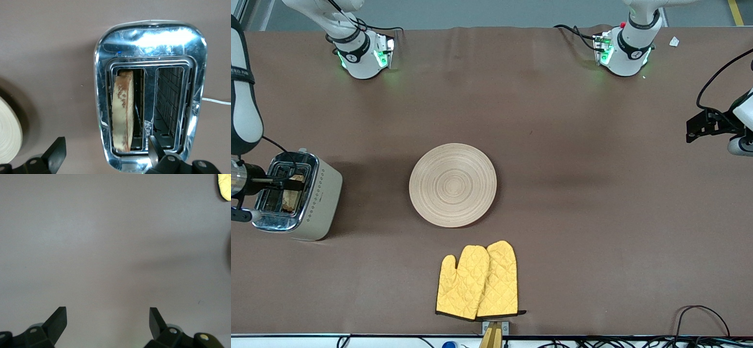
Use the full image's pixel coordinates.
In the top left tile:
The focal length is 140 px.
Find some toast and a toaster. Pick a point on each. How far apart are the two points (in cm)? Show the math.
Toast: pixel (122, 110), depth ≈ 16.6 cm
Toaster: pixel (150, 40), depth ≈ 17.0 cm
Difference in the image plane ≈ 9.1 cm
Depth difference = 17.0 − 16.6 = 0.4 cm
Distance = √(difference in the image plane² + depth difference²) = √(9.1² + 0.4²) = 9.1 cm
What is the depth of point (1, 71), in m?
0.377
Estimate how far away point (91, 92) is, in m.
0.392
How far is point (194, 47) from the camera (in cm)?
17.2
